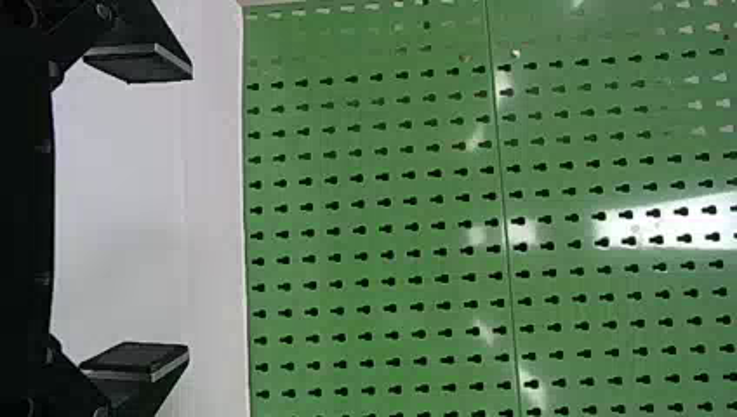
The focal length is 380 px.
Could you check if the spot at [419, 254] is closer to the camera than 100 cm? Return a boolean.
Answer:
True
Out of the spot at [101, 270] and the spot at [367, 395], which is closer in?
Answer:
Closer: the spot at [101, 270]
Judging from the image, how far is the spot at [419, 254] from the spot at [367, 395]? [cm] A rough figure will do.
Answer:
Looks like 28 cm.
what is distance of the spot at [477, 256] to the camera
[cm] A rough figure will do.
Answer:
Maybe 71 cm.
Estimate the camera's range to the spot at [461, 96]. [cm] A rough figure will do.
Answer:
It's 74 cm away.
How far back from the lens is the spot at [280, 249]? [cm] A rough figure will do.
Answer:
It's about 73 cm away.
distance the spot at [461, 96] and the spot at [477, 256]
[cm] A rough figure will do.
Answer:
I get 32 cm.
